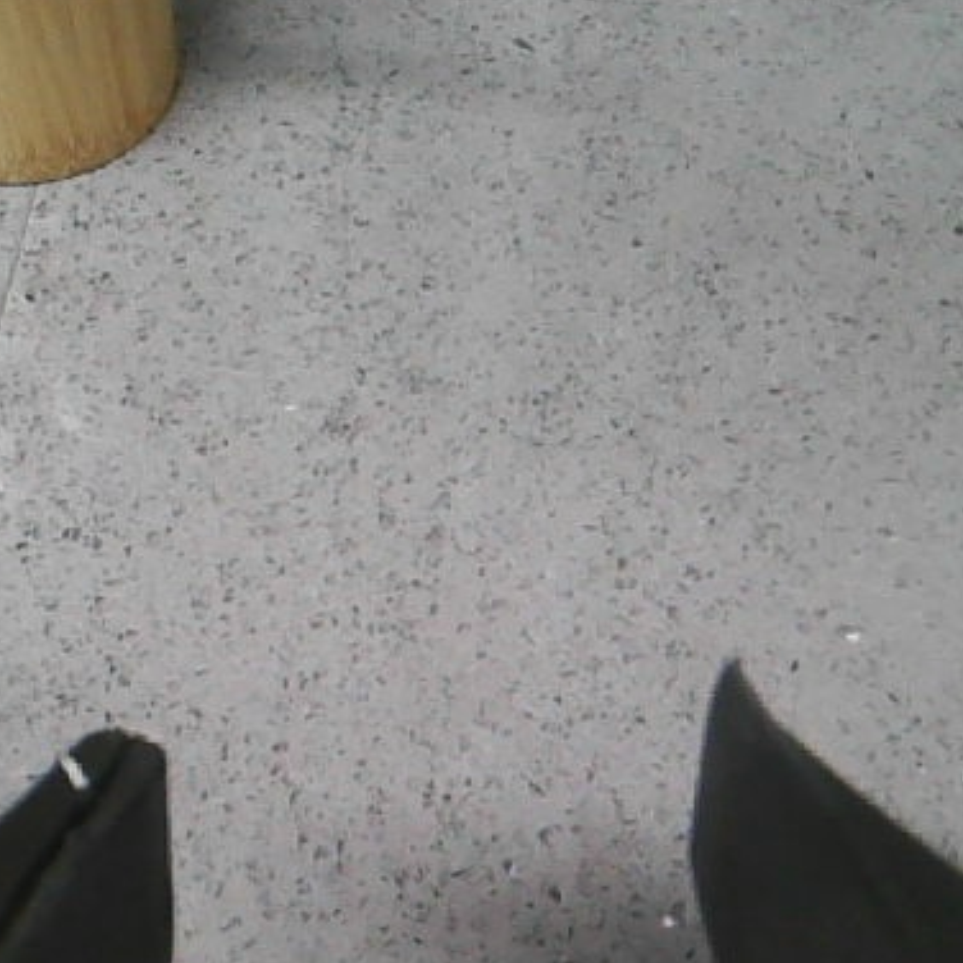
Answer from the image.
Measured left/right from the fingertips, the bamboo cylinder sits 9.2 centimetres to the left.
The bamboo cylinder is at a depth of 27.8 centimetres.
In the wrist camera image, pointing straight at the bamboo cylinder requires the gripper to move up.
